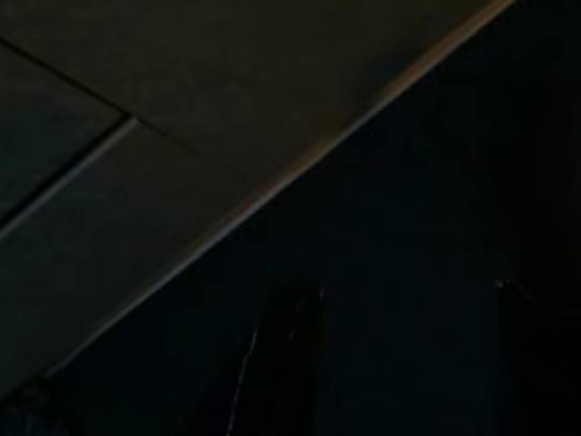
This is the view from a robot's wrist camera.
nearer the camera, the surface at (413, 109) or the surface at (53, 28):
the surface at (53, 28)
the surface at (246, 164) camera depth:
61.9 cm
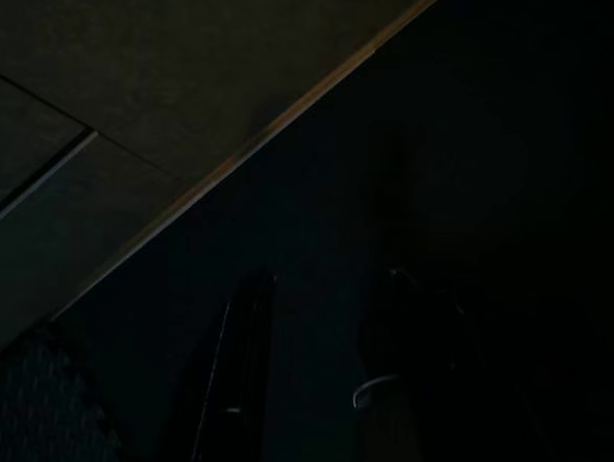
nearer the camera, the surface at (139, 215) or the surface at (243, 171):
the surface at (139, 215)
the surface at (113, 136) camera depth:
44.1 cm
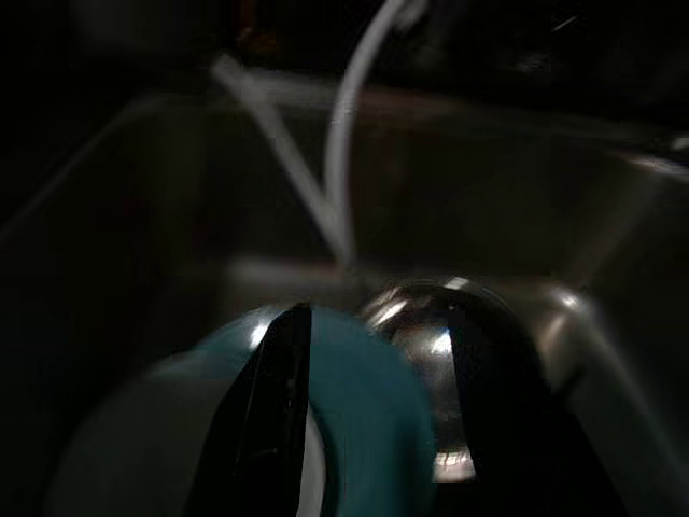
nearer the camera, the surface at (172, 94) or the surface at (33, 168):
the surface at (33, 168)
the surface at (86, 125) camera depth:
30.0 cm
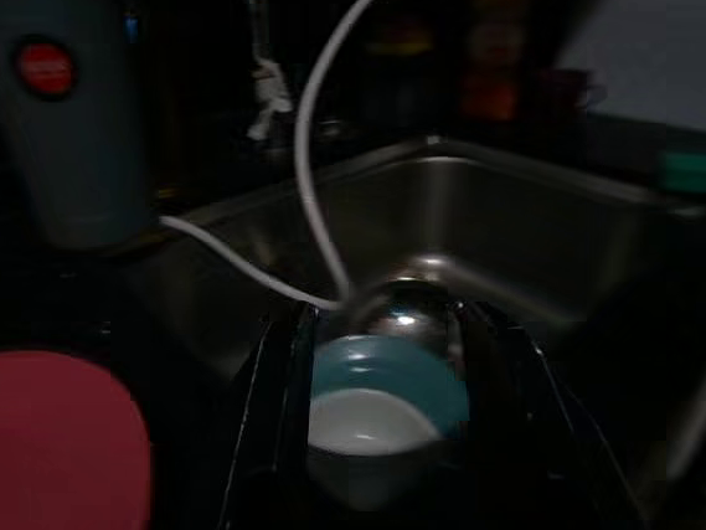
nearer the camera, the surface at (91, 112) or the surface at (134, 453):
the surface at (134, 453)
the surface at (343, 170) camera depth:
66.9 cm
